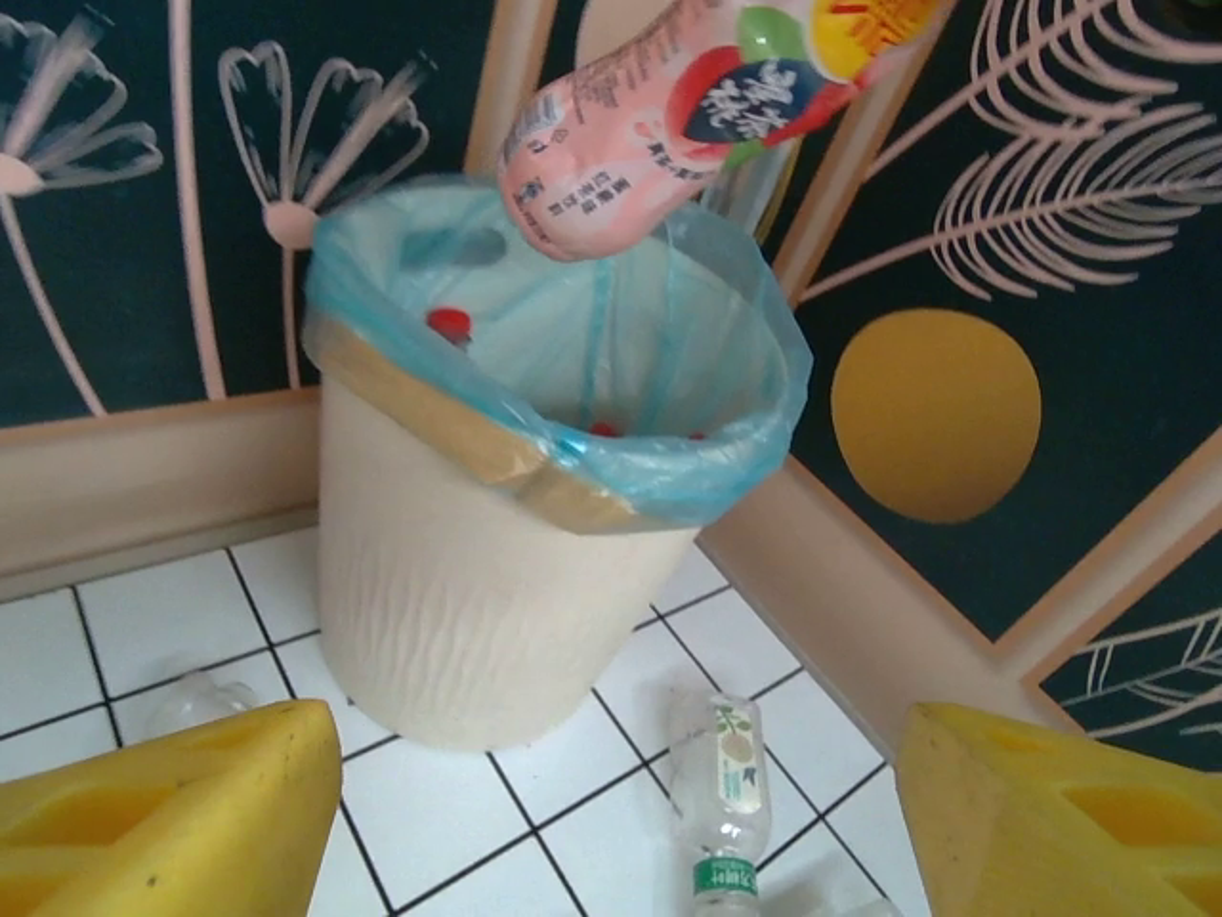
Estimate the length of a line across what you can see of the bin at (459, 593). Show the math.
Actual size ≈ 24.4 cm
Edges: (321, 464), (781, 464)
Apparent size = 781 − 321 = 460 px
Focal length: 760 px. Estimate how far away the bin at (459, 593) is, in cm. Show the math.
Depth = focal length × actual size ÷ apparent size = 760 × 24.4 ÷ 460 = 40.3 cm
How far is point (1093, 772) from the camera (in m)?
0.071
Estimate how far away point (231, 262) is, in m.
0.478
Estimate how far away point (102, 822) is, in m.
0.072
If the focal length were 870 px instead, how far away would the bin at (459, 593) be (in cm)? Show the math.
Depth = focal length × actual size ÷ apparent size = 870 × 24.4 ÷ 460 = 46.1 cm
